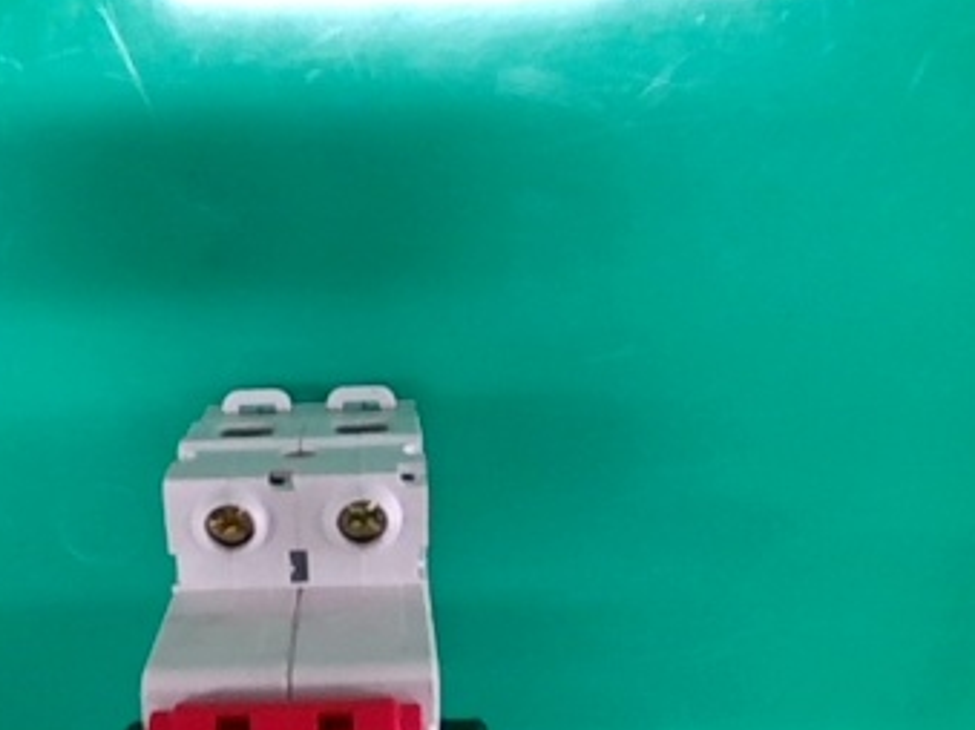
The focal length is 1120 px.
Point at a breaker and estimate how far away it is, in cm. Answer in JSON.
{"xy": [291, 688], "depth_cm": 13.3}
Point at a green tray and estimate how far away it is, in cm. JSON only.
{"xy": [746, 90], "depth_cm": 17.6}
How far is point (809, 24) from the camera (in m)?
0.173
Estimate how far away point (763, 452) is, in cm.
19.2
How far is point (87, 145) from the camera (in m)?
0.179
